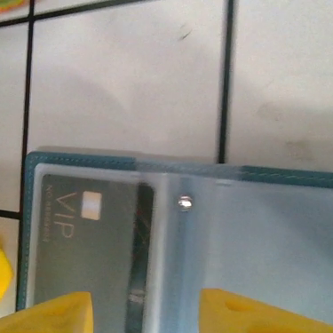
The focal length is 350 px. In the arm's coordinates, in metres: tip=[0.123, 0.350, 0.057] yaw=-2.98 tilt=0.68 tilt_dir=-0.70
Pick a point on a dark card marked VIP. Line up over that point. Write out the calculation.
Dark card marked VIP: pixel (85, 258)
Spot straight below the gripper: (194, 277)
Gap right in the image ~ -0.047 m
Gap up in the image ~ 0.005 m
Image right, in the arm's axes = (cos(yaw), sin(yaw)) = (cos(-2.98), sin(-2.98)) = (-0.987, -0.161)
Image up, in the arm's axes = (-sin(yaw), cos(yaw)) = (0.161, -0.987)
Move = gap right * image right + gap up * image up = -0.047 * (-0.987, -0.161) + 0.005 * (0.161, -0.987) = (0.047, 0.003) m
New position = tip + move = (0.123, 0.350) + (0.047, 0.003) = (0.170, 0.353) m
Distance to move = sqrt(0.047**2 + 0.003**2) = 0.047 m
Already lined up (within 0.02 m)? 0.047 >= 0.02, so no
